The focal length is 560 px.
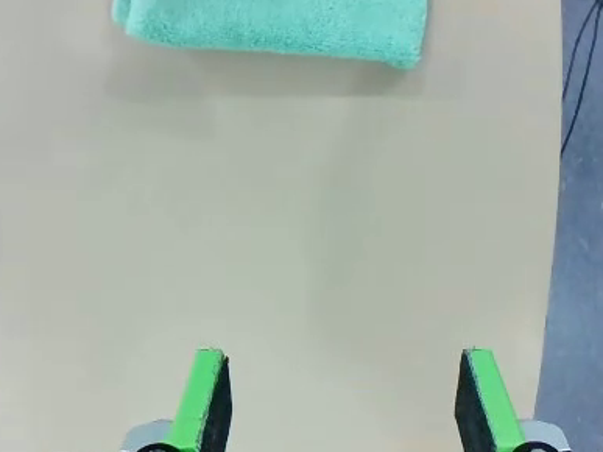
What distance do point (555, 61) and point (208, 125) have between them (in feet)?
0.705

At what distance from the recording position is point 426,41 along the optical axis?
12.47 inches

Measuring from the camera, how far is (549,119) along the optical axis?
318 mm

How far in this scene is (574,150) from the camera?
3.882 ft

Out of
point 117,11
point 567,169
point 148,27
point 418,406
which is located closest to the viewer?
point 148,27

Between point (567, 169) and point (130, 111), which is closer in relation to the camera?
point (130, 111)

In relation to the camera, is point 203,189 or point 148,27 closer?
point 148,27

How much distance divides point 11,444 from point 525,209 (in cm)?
38.5

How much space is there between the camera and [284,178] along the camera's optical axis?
32.7 cm

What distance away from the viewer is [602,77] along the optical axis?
116.1 cm

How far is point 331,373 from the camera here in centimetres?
33.8

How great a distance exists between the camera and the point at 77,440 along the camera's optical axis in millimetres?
349

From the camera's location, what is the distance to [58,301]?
13.34 inches

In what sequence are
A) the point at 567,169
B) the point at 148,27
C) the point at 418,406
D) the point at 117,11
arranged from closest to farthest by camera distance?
the point at 148,27
the point at 117,11
the point at 418,406
the point at 567,169

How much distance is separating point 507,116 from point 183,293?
22.2 cm

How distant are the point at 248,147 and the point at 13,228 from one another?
0.535 ft

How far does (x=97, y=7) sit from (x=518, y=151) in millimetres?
274

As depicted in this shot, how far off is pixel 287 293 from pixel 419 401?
108 millimetres

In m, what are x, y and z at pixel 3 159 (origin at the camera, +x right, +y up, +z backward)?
(-0.193, 0.042, -0.331)

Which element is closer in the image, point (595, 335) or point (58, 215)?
point (58, 215)

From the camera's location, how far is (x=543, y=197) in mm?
324

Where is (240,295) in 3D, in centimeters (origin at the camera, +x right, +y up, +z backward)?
(-3.6, -4.1, -33.5)

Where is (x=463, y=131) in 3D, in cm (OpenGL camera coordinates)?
(9.5, 5.6, -32.2)
